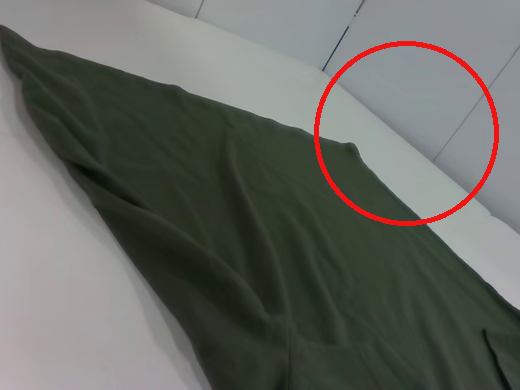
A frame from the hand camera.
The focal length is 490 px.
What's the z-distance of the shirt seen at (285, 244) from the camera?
0.430 m
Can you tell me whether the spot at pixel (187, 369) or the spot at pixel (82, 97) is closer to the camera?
the spot at pixel (187, 369)
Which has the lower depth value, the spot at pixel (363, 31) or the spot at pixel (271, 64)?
the spot at pixel (271, 64)
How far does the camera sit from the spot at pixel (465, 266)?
0.606 m
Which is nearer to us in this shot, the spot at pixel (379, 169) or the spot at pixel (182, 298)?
the spot at pixel (182, 298)
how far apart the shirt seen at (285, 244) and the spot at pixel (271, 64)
0.686 m
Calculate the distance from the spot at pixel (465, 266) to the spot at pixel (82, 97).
0.472 m
